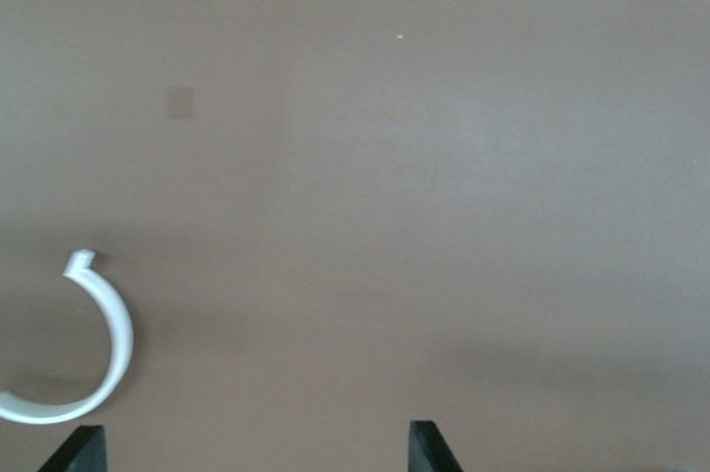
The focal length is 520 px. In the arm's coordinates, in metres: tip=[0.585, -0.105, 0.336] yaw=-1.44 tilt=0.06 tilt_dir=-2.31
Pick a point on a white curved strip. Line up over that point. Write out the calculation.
White curved strip: at (5, 406)
Going straight down, the gripper lands at: (268, 258)
Error right in the picture: about -0.260 m
Error up in the picture: about -0.138 m
Picture right, in the arm's axes = (cos(yaw), sin(yaw)) = (cos(-1.44), sin(-1.44)) = (0.130, -0.991)
Picture up, in the arm's axes = (-sin(yaw), cos(yaw)) = (0.991, 0.130)
Move = error right * picture right + error up * picture up = -0.260 * (0.130, -0.991) + (-0.138) * (0.991, 0.130) = (-0.171, 0.240) m
Target = tip + move = (0.585, -0.105) + (-0.171, 0.240) = (0.414, 0.135) m
Length of the move = sqrt((-0.171)^2 + 0.240^2) = 0.295 m
Already lined up (within 0.02 m)? 0.295 >= 0.02, so no
